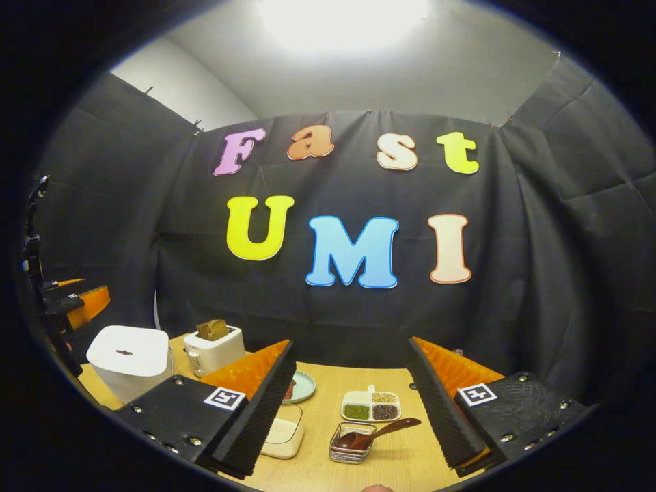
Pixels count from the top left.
Which is more close to camera, point [315, 168] or the plate at [304, 386]? Tell me briefly. Looks like the plate at [304, 386].
Which is more close to camera, point [253, 316] or point [460, 102]? Tell me briefly. Looks like point [253, 316].
Which is more close to camera, point [264, 161] or point [398, 218]? Tell me briefly. Looks like point [398, 218].
Which is more close to camera, point [326, 266] or point [203, 115]? Tell me briefly. Looks like point [326, 266].
